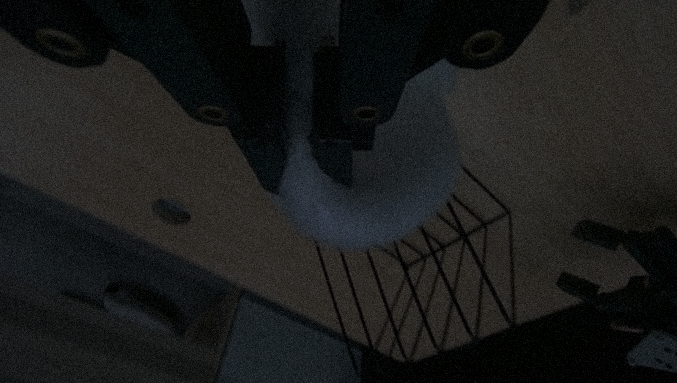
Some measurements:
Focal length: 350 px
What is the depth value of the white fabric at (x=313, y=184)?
9.7 cm
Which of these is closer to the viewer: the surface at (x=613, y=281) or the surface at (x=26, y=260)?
the surface at (x=613, y=281)
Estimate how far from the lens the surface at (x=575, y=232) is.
34.8 cm
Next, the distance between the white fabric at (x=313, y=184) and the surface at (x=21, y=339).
140.2 cm
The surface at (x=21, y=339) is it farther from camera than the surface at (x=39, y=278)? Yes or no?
no
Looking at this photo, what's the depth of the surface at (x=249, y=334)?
150.6 cm
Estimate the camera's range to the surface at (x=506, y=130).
33.7 cm
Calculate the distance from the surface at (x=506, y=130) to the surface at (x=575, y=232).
12.7 cm
